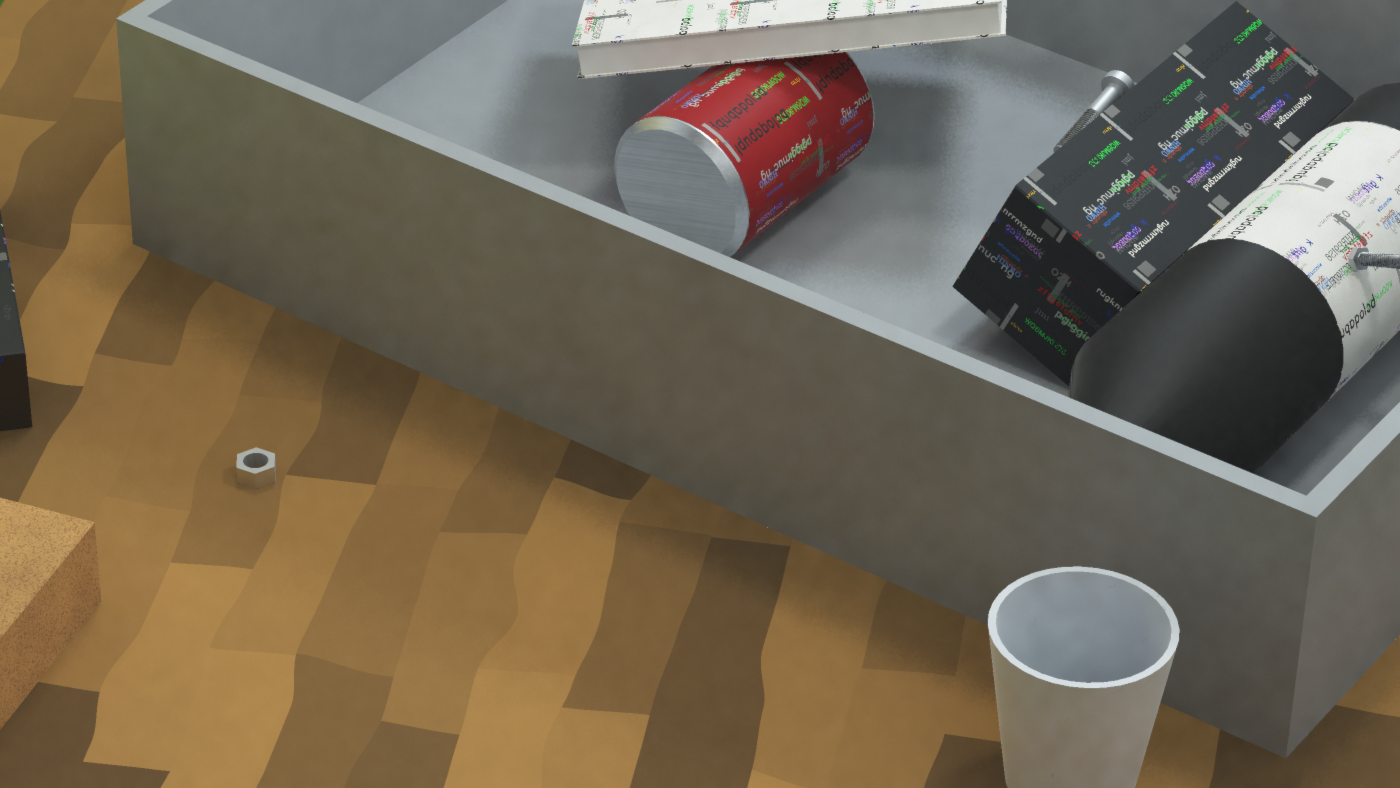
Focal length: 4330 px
Operator: Could you estimate how far the spot at pixel (x=226, y=270) is from the camera?
Robot: Depth: 6.4 feet.
Operator: i need the depth for the cup at (x=1078, y=676)
Robot: It's roughly 5.6 feet from the lens.
Operator: Distance from the cup at (x=1078, y=676) to the can at (x=743, y=146)?
Robot: It comes to 1.1 feet.
Operator: in the picture how much farther away the spot at pixel (x=1083, y=78) is than the spot at pixel (x=977, y=433)
Robot: Estimated 1.3 feet.
